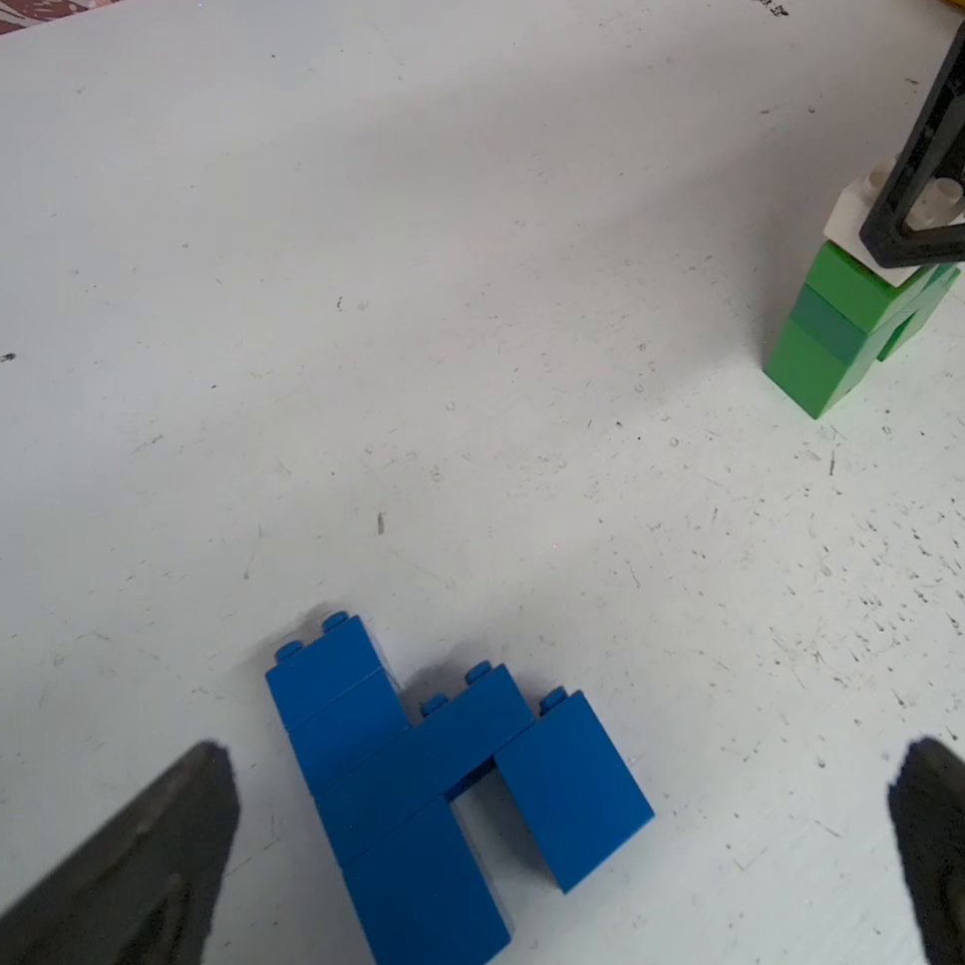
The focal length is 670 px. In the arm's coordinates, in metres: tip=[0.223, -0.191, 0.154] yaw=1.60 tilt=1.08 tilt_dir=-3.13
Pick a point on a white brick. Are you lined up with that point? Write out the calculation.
White brick: pixel (853, 212)
Spot straight below the gripper: (550, 829)
Offset right in the picture ≈ 0.102 m
Offset up in the picture ≈ 0.164 m
Picture right, in the arm's axes = (cos(yaw), sin(yaw)) = (cos(1.60), sin(1.60)) = (-0.029, 1.000)
Picture up, in the arm's axes = (-sin(yaw), cos(yaw)) = (-1.000, -0.029)
Move = offset right × picture right + offset up × picture up = 0.102 × (-0.029, 1.000) + 0.164 × (-1.000, -0.029) = (-0.167, 0.097) m
Target = tip + move = (0.223, -0.191) + (-0.167, 0.097) = (0.056, -0.094) m
Length of the move = √((-0.167)² + 0.097²) = 0.193 m
Lined up (within 0.02 m)? 0.193 ≥ 0.02, so no
